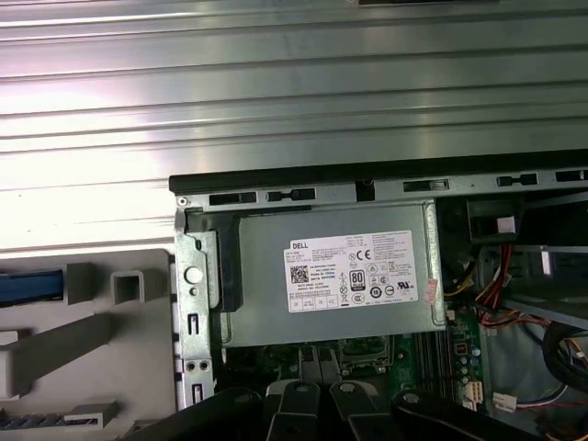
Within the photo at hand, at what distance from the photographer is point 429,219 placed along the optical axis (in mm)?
218

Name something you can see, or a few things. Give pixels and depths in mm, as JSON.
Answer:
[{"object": "perforated case wall", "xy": [191, 311], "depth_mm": 199}, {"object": "disk", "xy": [28, 284], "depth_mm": 286}, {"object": "grey fixture", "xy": [91, 336], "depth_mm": 328}]

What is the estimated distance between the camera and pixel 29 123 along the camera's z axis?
377 millimetres

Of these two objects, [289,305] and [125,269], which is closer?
[289,305]

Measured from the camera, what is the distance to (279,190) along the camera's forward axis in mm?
208

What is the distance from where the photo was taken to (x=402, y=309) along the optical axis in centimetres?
21.5

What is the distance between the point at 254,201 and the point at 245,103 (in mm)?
211

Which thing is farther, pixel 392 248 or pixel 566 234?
pixel 566 234

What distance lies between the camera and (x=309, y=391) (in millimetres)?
113

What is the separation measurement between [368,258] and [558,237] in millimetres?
160

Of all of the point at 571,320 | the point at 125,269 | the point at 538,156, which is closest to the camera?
the point at 538,156

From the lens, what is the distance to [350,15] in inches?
15.30

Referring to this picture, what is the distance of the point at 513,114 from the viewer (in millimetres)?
387

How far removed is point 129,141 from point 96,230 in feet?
0.320

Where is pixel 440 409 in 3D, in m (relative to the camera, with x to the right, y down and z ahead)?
(0.041, 0.052, 0.102)

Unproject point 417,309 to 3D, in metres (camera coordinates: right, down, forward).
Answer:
(0.074, 0.050, 0.215)

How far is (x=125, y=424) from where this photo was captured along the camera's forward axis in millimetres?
356

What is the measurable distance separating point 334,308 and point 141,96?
31.0 centimetres
